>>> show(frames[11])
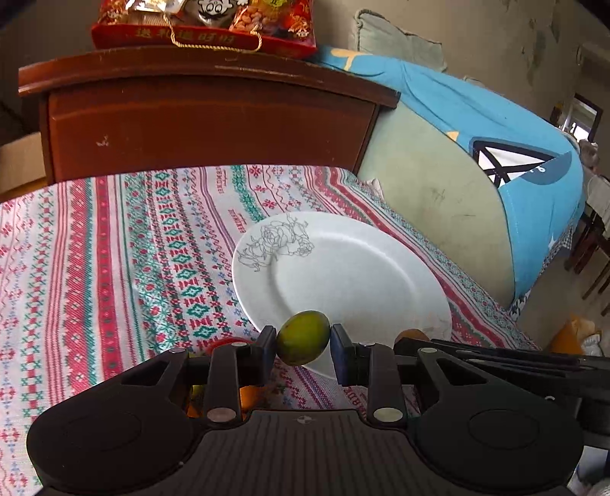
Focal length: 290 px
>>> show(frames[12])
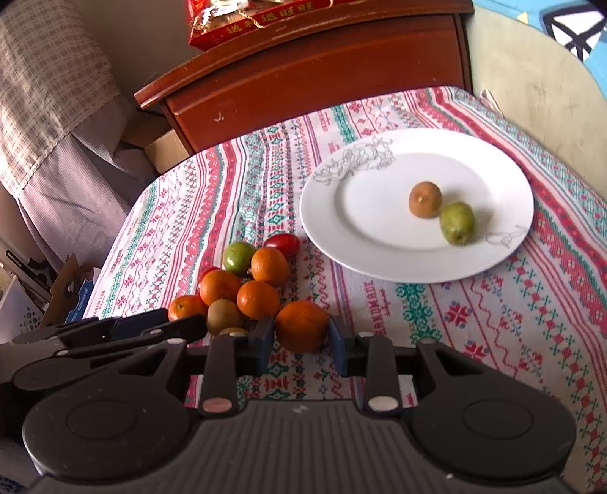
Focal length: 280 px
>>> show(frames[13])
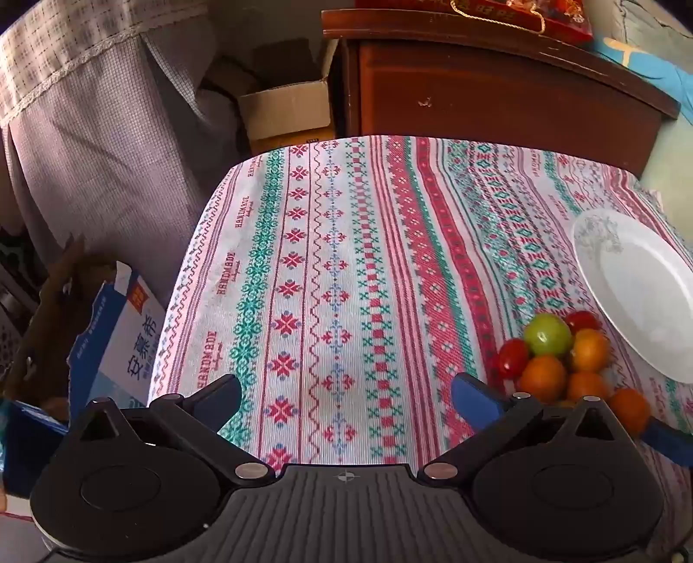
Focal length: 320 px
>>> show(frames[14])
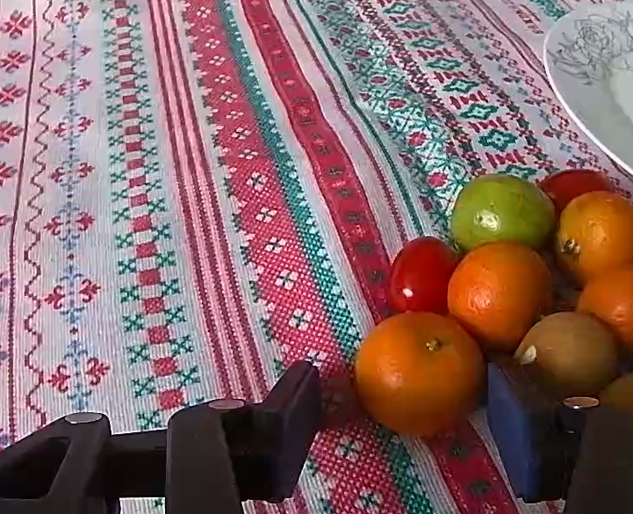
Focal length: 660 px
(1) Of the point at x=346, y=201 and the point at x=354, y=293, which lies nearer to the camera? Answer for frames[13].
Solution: The point at x=354, y=293
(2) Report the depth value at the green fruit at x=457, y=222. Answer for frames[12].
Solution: 164 millimetres
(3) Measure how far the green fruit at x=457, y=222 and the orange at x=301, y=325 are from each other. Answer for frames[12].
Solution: 120 millimetres
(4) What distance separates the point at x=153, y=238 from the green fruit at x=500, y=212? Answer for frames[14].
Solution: 111 millimetres
